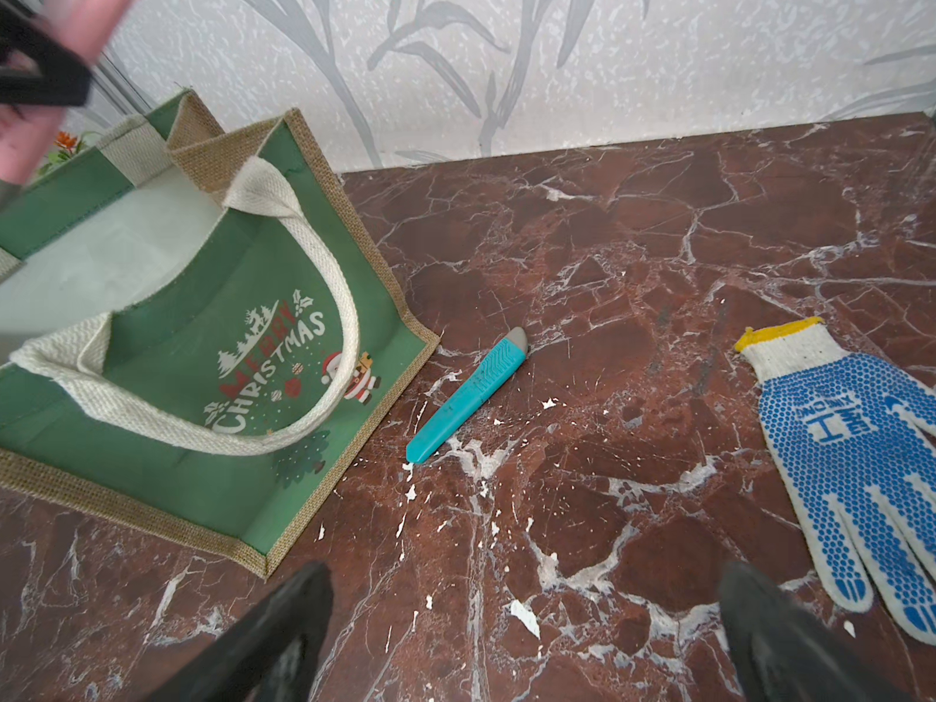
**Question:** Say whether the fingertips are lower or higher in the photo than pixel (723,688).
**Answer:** In the photo, the fingertips appear higher than pixel (723,688).

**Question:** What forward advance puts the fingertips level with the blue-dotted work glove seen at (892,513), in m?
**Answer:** The axial distance from the jaws to the blue-dotted work glove seen at (892,513) is 0.132 m.

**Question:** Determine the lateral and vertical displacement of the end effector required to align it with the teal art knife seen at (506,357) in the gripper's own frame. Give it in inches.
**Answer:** Aligning the claw with the teal art knife seen at (506,357) in the tool frame takes 0.7 in left and 3.5 in down.

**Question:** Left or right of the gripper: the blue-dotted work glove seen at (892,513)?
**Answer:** Aligning the TCP with the blue-dotted work glove seen at (892,513) requires a shift to the right.

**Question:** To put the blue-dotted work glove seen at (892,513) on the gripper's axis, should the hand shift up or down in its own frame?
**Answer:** In the end effector's frame, pointing straight at the blue-dotted work glove seen at (892,513) requires the gripper to move down.

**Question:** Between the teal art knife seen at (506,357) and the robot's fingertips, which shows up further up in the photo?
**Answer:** In the photo, the teal art knife seen at (506,357) appears further up.

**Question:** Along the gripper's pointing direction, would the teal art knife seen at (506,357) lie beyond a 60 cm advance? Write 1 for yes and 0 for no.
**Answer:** 0

